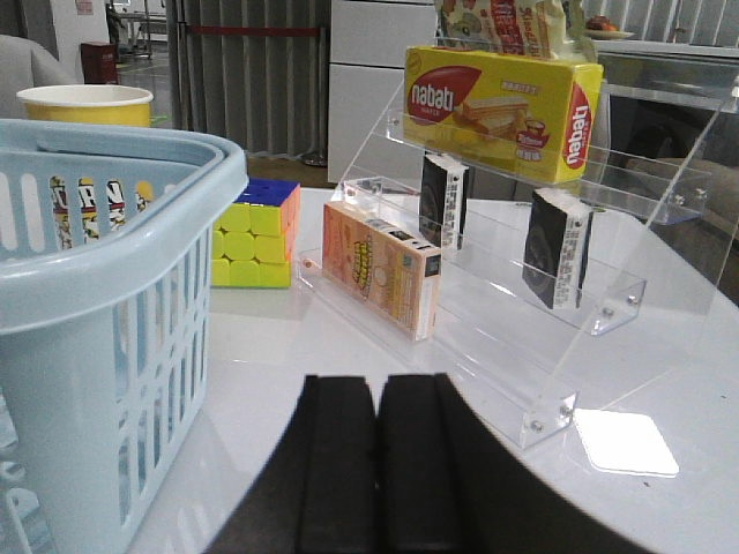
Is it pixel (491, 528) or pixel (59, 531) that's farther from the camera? The farther one is pixel (59, 531).
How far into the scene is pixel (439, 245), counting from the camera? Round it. About 50 centimetres.
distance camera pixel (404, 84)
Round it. Its depth is about 57 centimetres.
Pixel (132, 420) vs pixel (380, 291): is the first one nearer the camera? yes
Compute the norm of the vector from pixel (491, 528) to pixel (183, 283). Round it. About 26 centimetres apart.
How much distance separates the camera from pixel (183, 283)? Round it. It's roughly 30 centimetres from the lens.
